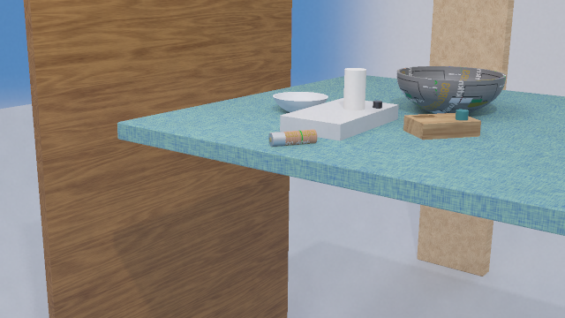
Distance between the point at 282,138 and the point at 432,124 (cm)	24 centimeters
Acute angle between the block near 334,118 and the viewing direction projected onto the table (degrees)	34°
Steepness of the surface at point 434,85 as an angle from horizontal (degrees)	84°
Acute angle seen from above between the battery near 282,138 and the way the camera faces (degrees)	68°
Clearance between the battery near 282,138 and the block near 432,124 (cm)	17 centimeters
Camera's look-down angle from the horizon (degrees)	15°
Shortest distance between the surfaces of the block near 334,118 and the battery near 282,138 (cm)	3 centimeters
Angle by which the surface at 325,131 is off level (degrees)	90°
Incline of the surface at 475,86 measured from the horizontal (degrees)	84°
